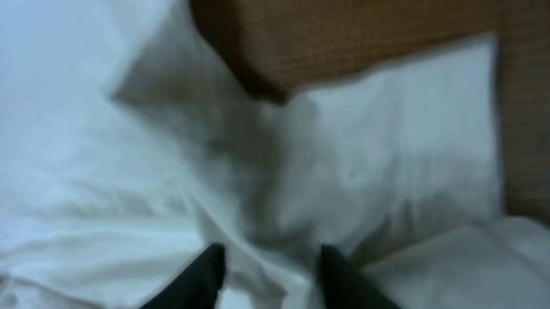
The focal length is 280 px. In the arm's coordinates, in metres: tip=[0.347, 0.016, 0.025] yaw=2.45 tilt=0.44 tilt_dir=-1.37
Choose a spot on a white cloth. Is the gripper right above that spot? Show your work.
White cloth: pixel (103, 154)
Going straight down, the gripper lands at: (301, 215)
Error right in the image ≈ -0.124 m
Error up in the image ≈ 0.021 m
Image right, in the arm's axes = (cos(yaw), sin(yaw)) = (cos(2.45), sin(2.45)) = (-0.770, 0.638)
Image up, in the arm's axes = (-sin(yaw), cos(yaw)) = (-0.638, -0.770)
Move = error right × image right + error up × image up = -0.124 × (-0.770, 0.638) + 0.021 × (-0.638, -0.770) = (0.082, -0.095) m
New position = tip + move = (0.347, 0.016) + (0.082, -0.095) = (0.429, -0.079) m
Length of the move = √(0.082² + (-0.095)²) = 0.125 m
Lined up (within 0.02 m)? 0.125 ≥ 0.02, so no
